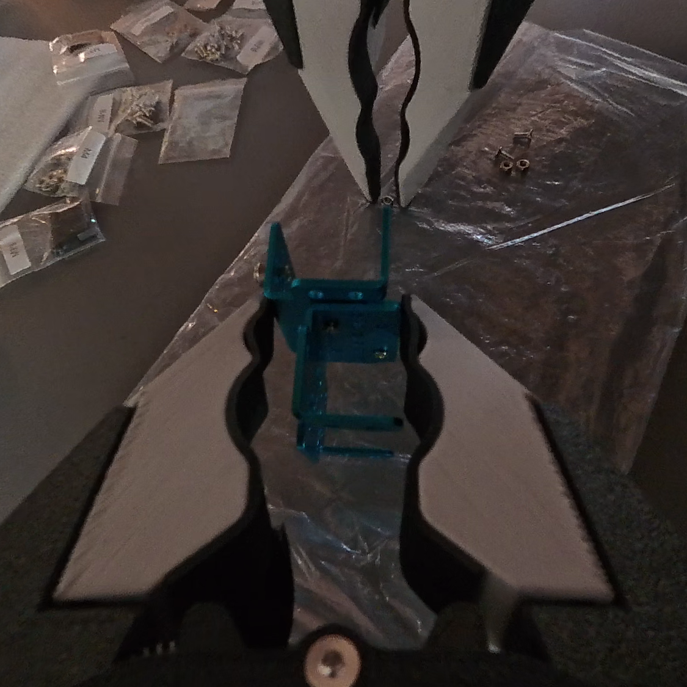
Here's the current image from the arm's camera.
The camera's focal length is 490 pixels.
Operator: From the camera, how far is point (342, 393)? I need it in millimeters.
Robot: It's roughly 189 millimeters from the lens.
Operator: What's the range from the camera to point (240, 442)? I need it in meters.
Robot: 0.085 meters, roughly.
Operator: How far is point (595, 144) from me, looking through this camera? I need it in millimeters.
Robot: It's 227 millimeters away.
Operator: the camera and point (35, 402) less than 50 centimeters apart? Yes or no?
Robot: Yes.
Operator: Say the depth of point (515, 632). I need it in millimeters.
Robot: Roughly 64 millimeters from the viewpoint.
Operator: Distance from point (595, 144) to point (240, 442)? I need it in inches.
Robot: Looks like 8.8 inches.
